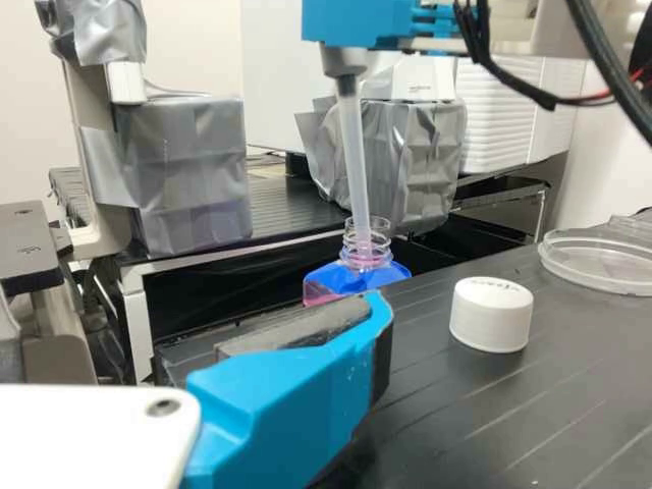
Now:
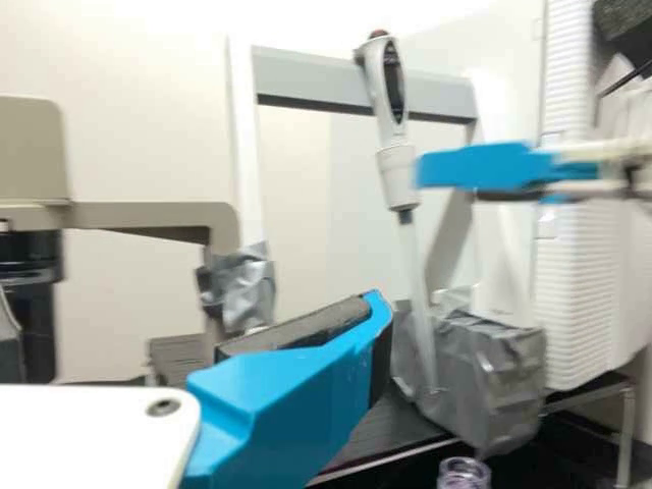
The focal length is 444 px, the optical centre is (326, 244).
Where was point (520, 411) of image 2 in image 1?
[433, 191]
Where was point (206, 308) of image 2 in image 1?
[58, 45]
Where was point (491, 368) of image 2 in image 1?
[406, 141]
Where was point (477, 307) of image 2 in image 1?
[395, 88]
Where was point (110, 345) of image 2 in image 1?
[11, 184]
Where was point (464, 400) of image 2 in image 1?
[378, 182]
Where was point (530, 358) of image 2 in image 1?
[447, 136]
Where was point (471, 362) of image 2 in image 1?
[386, 139]
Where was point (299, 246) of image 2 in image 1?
[220, 75]
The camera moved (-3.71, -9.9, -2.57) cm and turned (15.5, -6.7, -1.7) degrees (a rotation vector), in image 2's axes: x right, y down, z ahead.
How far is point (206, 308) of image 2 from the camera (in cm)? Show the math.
Same point in image 1: (58, 45)
Lens distortion: small
With the camera's turn undone = (58, 45) rotated by (-15.5, 6.7, 1.7) degrees = (145, 178)
Shift in y = 178 − 308 = -130 px
Pixels from centre = 178 − 244 = -66 px
Depth = (focal length × move down − pixels from centre × move ahead) / shift = (444 × (-9.9) − (-66) × (-2.57)) / (-130) = (-4395.6 − 169.62) / (-130) = -4565.22 / (-130) = 35.1 cm
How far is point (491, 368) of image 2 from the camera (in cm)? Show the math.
Same point in image 1: (406, 141)
Lens distortion: small
With the camera's turn undone = (406, 141) rotated by (-15.5, 6.7, 1.7) degrees = (460, 265)
Shift in y = 265 − 368 = -103 px
Pixels from centre = 265 − 244 = 21 px
Depth = (focal length × move down − pixels from centre × move ahead) / shift = (444 × (-9.9) − 21 × (-2.57)) / (-103) = (-4395.6 − (-53.97)) / (-103) = -4341.63 / (-103) = 42.2 cm
